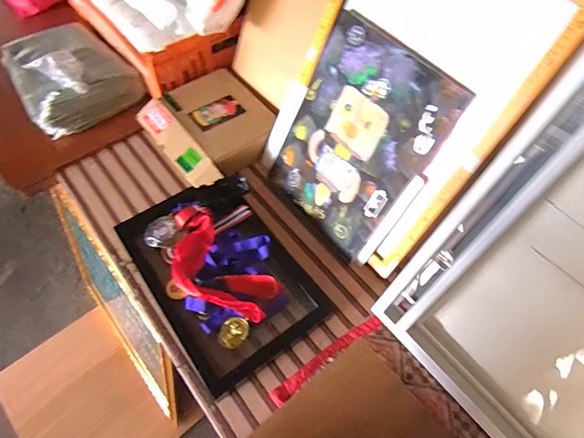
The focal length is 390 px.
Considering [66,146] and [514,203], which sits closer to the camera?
[514,203]

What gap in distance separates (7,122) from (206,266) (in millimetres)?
1003

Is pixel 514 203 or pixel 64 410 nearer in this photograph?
pixel 514 203

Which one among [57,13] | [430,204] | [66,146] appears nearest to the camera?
[430,204]

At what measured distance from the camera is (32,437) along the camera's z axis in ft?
4.360

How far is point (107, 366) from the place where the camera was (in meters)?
1.409

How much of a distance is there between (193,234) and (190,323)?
0.583 feet

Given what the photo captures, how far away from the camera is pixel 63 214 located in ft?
4.215

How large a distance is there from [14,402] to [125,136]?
41.52 inches

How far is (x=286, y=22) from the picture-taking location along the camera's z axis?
1.005m

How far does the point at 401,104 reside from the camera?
67.5 cm

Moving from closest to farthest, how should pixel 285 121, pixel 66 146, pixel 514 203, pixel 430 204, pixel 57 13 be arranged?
1. pixel 514 203
2. pixel 430 204
3. pixel 285 121
4. pixel 66 146
5. pixel 57 13

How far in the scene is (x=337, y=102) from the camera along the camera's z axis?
76.0 cm

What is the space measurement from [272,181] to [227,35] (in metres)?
0.417

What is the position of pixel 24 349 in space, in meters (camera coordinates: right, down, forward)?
(-1.058, 0.517, 1.563)

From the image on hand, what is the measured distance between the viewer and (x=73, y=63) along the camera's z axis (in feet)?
3.617

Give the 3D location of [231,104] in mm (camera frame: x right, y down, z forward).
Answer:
(-153, -289, 993)

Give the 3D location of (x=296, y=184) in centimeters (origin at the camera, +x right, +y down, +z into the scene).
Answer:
(1.1, -7.9, 88.9)

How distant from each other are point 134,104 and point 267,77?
14.24 inches

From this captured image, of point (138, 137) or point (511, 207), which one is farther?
point (138, 137)

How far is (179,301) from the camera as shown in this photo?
78.0 cm

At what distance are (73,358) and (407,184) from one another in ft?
4.432

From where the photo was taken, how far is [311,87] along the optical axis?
2.649ft
